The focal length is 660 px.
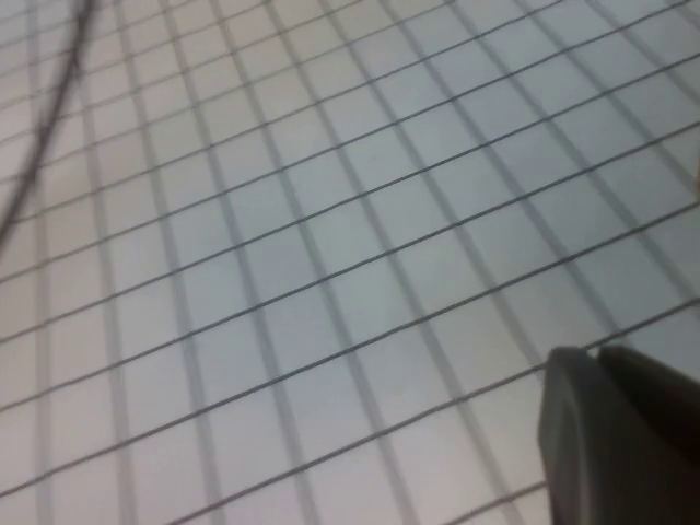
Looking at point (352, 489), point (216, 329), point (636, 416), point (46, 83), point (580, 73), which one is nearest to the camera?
point (636, 416)

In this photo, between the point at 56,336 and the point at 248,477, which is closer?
the point at 248,477

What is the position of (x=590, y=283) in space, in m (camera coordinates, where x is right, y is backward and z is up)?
(0.125, -0.335, -0.007)

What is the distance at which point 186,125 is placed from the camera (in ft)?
1.55

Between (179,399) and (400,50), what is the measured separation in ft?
0.95

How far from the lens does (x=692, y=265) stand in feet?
1.08

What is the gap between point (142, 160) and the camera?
1.506 feet

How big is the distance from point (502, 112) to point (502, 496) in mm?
242

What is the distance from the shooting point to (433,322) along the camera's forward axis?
340mm

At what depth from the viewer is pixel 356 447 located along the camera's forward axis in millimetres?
309

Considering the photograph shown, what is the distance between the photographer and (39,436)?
1.147 ft

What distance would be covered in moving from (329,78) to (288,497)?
0.30 m

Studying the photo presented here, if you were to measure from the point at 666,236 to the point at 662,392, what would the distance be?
28.1 centimetres

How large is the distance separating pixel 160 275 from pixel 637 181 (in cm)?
27.8

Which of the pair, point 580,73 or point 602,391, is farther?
point 580,73

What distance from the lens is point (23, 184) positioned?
0.47 meters

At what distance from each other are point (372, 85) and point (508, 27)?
0.10 metres

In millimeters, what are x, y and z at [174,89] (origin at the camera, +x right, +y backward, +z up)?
(-125, -499, 136)

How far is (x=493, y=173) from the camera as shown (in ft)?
1.29

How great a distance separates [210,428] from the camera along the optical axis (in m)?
0.33

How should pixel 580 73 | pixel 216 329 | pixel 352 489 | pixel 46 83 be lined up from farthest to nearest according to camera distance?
1. pixel 46 83
2. pixel 580 73
3. pixel 216 329
4. pixel 352 489

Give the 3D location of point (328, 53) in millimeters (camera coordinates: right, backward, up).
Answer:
(-9, -491, 161)

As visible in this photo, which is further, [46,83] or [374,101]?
[46,83]
